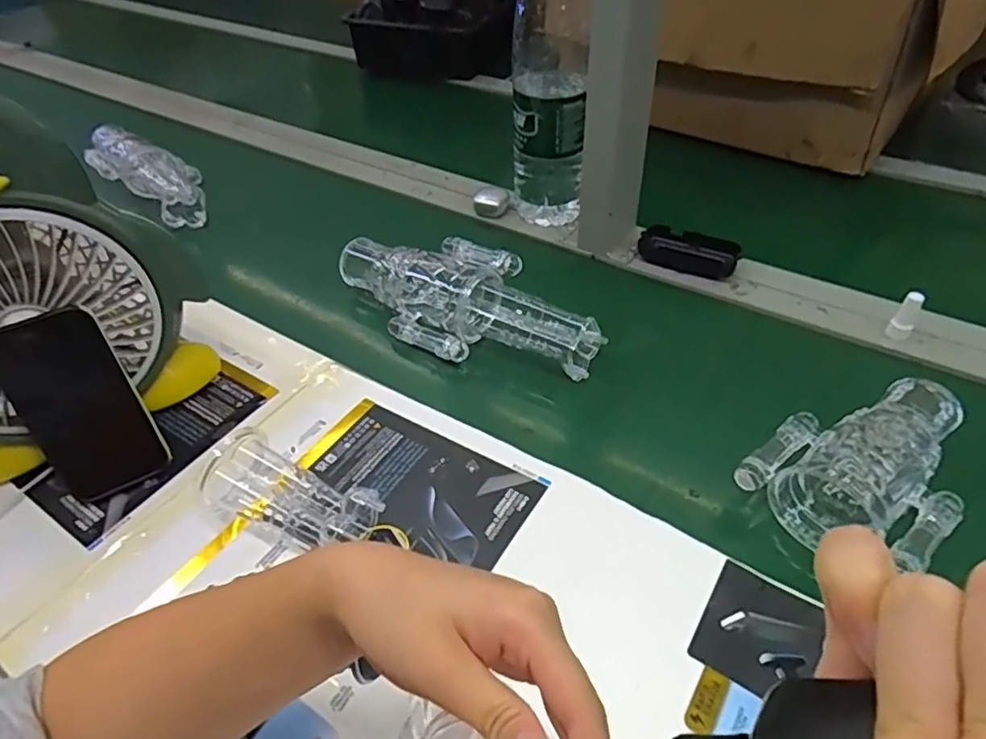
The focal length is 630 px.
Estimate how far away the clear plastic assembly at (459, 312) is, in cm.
64.4
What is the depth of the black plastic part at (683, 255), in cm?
72.5
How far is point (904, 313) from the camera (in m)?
0.599
